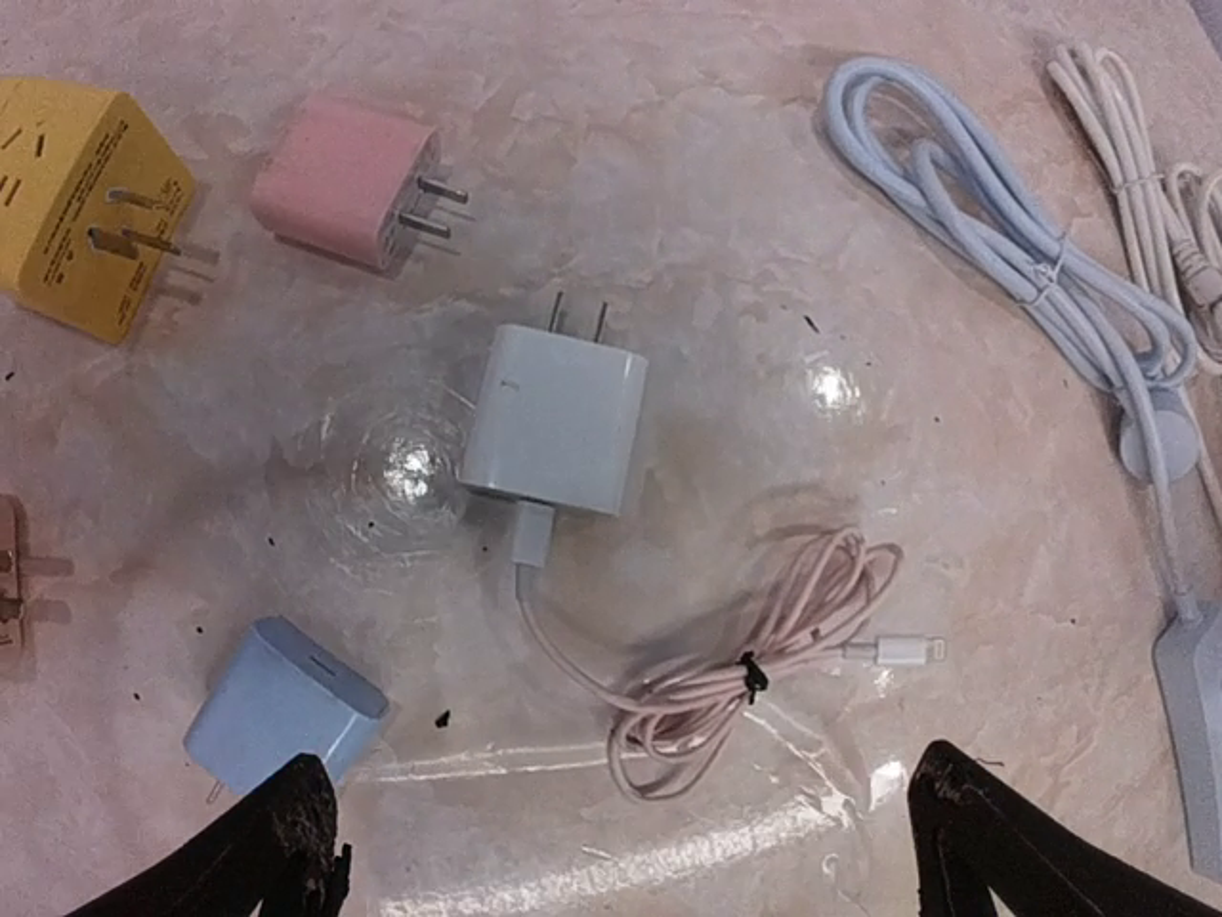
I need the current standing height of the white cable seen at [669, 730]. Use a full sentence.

In this pose, the height of the white cable seen at [669, 730] is 0.018 meters.

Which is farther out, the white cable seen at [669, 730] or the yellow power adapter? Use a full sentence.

Depth comparison of the white cable seen at [669, 730] and the yellow power adapter: the farther is the white cable.

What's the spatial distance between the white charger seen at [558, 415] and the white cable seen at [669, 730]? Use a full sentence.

The Euclidean distance from the white charger seen at [558, 415] to the white cable seen at [669, 730] measures 0.097 meters.

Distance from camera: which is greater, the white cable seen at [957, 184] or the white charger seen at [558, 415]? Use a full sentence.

From the camera's viewpoint, the farther of the white cable seen at [957, 184] and the white charger seen at [558, 415] is the white cable.

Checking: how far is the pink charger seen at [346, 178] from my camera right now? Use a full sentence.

The camera sees the pink charger seen at [346, 178] at a depth of 0.163 meters.

